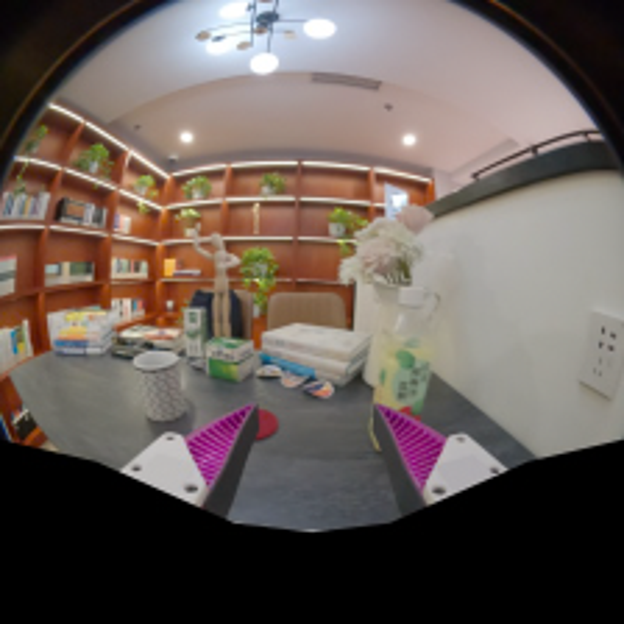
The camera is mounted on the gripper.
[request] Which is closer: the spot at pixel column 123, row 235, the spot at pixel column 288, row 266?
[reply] the spot at pixel column 123, row 235
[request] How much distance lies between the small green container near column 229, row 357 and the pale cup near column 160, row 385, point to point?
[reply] 0.19 m
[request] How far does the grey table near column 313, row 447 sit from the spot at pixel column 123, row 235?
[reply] 2.46 m
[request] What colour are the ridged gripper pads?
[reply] Magenta
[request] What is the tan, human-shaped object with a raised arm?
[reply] A mannequin figure
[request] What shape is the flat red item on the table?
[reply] Round
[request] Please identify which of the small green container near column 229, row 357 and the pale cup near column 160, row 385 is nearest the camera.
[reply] the pale cup
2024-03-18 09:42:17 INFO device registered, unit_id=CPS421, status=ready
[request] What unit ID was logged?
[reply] The logged unit ID is CPS421.
